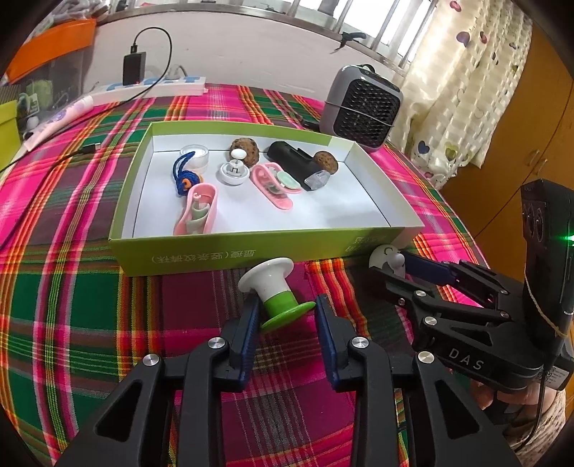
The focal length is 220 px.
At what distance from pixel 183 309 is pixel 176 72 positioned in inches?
17.37

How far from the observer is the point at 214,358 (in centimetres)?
7.0

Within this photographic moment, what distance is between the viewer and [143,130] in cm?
20.4

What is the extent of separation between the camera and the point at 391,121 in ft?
0.93

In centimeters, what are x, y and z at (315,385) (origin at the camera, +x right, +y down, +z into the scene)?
(1.6, 8.0, 10.7)

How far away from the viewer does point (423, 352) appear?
0.07 m

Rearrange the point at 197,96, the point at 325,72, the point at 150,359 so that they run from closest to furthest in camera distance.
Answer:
the point at 150,359
the point at 197,96
the point at 325,72

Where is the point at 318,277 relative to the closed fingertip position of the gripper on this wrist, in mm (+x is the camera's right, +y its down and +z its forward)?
(22, -11, 23)

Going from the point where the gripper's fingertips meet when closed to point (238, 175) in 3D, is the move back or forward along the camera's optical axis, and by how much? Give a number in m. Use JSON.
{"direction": "forward", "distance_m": 0.043}

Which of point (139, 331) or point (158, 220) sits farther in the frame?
point (158, 220)

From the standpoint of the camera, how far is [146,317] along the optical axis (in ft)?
0.33

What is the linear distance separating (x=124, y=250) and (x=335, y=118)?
0.30 metres

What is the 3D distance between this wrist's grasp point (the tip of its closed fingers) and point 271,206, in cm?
8.4

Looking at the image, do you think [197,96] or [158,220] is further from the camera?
[197,96]

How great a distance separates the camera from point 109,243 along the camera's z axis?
8.2 centimetres

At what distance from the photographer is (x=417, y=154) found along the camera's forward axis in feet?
2.14

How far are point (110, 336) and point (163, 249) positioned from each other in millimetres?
62

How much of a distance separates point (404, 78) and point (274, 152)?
65.2cm

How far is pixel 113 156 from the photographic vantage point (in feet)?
0.54

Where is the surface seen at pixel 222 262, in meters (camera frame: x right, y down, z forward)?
(-0.038, 0.010, 0.127)

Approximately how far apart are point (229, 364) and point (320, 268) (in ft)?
0.34

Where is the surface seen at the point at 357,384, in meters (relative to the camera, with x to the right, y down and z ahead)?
(0.025, 0.050, 0.066)

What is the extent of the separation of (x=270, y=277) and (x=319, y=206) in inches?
4.28

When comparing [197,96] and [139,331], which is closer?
[139,331]

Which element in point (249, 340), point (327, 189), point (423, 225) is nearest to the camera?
point (249, 340)

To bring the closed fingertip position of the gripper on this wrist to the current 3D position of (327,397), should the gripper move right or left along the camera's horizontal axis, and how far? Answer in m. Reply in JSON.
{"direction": "right", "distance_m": 0.023}

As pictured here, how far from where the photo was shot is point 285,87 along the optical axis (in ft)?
1.65
